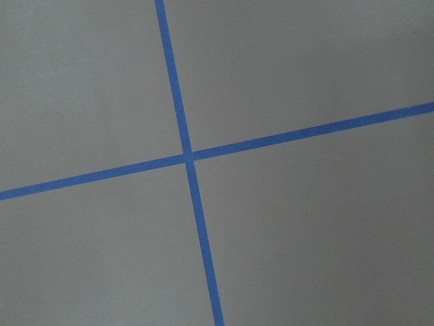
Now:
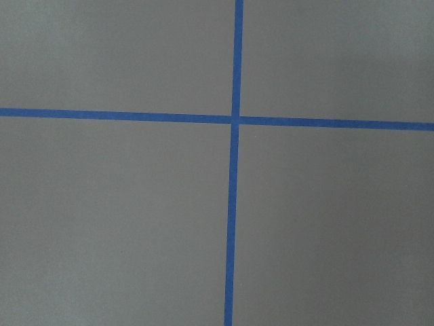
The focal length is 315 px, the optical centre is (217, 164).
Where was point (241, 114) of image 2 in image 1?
[193, 150]
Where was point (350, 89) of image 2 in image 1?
[309, 91]
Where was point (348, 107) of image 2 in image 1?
[312, 112]
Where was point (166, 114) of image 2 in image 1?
[115, 169]
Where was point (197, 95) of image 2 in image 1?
[143, 140]
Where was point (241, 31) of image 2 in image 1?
[173, 61]
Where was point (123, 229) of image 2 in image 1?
[96, 303]
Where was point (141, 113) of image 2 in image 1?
[89, 174]
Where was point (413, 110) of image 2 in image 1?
[391, 95]
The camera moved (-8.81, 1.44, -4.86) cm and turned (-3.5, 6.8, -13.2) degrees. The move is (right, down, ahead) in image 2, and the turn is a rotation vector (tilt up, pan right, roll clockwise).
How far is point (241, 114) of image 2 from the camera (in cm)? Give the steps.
In image 1: (193, 150)
Lens distortion: small
With the camera's turn undone = (193, 150) rotated by (3.5, -6.8, 13.2) degrees = (161, 121)
Parallax in x = 161 − 241 = -80 px
Pixels from centre = 161 − 217 = -56 px
Depth = (focal length × move right − pixels from centre × move ahead) / parallax = (315 × (-8.81) − (-56) × (-4.86)) / (-80) = (-2775.15 − 272.16) / (-80) = -3047.31 / (-80) = 38.1 cm
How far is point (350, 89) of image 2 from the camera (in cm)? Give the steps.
In image 1: (309, 91)
Lens distortion: small
With the camera's turn undone = (309, 91) rotated by (3.5, -6.8, 13.2) degrees = (287, 92)
Parallax in x = 287 − 350 = -63 px
Pixels from centre = 287 − 217 = 70 px
Depth = (focal length × move right − pixels from centre × move ahead) / parallax = (315 × (-8.81) − 70 × (-4.86)) / (-63) = (-2775.15 − (-340.2)) / (-63) = -2434.95 / (-63) = 38.6 cm
